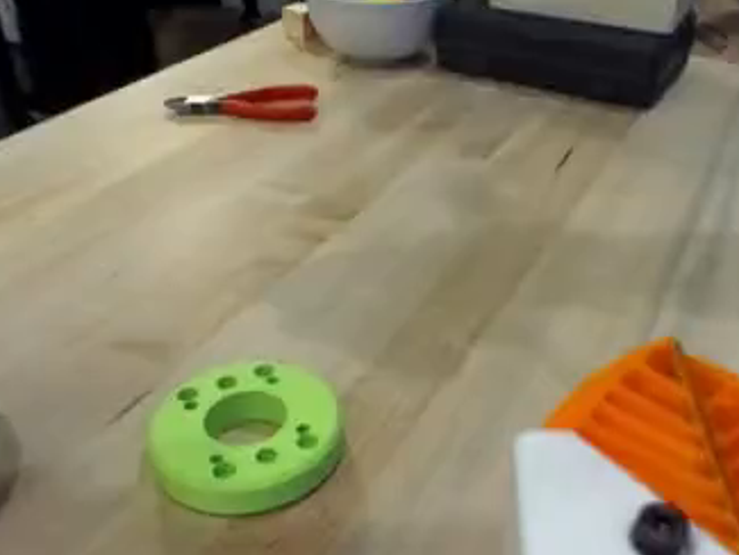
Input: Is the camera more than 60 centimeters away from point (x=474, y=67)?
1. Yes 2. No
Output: 1
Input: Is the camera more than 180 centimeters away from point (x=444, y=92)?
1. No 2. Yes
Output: 1
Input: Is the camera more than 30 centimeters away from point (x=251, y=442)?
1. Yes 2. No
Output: 1
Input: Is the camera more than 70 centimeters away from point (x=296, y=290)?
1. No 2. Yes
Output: 1
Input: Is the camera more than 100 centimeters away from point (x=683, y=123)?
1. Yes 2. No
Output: 2
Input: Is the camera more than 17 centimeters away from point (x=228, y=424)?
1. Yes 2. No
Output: 1
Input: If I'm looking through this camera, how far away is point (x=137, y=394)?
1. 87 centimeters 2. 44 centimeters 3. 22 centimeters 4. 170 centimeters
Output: 2
